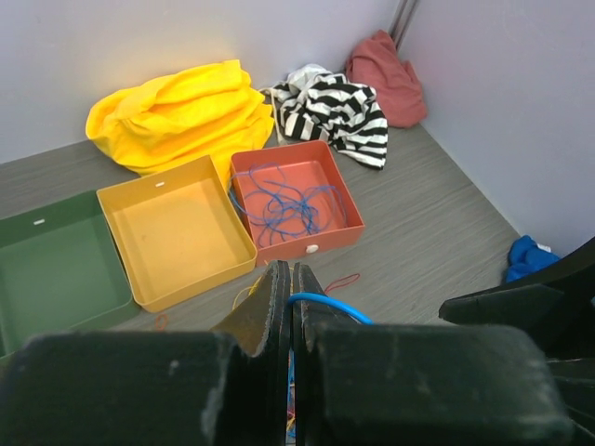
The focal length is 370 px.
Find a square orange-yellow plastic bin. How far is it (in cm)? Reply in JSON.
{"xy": [178, 231], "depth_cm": 60.5}
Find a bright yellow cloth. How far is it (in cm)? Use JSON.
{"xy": [155, 125], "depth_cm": 57.3}
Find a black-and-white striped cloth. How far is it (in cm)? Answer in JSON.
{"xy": [329, 109], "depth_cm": 71.8}
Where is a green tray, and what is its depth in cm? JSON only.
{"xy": [62, 276], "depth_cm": 54.8}
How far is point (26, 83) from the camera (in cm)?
54.2
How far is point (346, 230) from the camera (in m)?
0.588
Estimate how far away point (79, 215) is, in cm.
58.1
